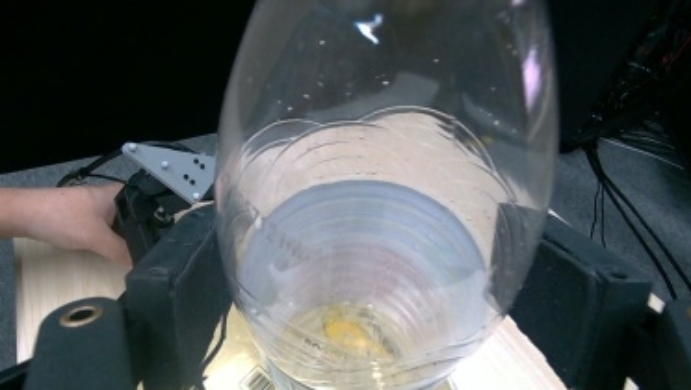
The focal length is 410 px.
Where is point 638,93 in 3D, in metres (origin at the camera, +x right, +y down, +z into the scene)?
(1.338, -0.464, 1.902)

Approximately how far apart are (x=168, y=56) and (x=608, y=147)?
6.200 ft

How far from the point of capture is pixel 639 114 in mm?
1921

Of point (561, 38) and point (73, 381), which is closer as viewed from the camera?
point (73, 381)

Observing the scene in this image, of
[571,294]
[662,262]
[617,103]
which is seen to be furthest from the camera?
[617,103]

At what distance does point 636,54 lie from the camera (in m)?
1.736

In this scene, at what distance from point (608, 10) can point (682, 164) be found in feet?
2.595

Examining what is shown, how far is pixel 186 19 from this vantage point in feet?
1.856

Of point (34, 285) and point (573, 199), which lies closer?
point (34, 285)

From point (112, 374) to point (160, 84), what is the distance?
0.631 metres

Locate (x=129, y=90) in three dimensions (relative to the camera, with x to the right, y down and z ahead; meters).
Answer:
(-0.316, -0.153, 0.575)

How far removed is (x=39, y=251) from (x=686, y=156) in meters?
2.185

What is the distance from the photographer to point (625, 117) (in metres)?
1.842

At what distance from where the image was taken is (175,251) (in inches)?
2.87

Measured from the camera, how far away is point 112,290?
1.256 ft

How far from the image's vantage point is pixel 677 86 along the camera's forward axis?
1806mm

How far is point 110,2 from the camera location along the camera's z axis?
50.1 centimetres

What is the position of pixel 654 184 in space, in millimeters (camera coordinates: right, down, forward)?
(1245, -41, 1672)

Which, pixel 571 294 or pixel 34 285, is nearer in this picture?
pixel 571 294

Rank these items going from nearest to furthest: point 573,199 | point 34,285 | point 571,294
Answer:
point 571,294 → point 34,285 → point 573,199

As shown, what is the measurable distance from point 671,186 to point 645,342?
2047 millimetres

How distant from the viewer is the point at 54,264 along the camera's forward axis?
1.295 feet
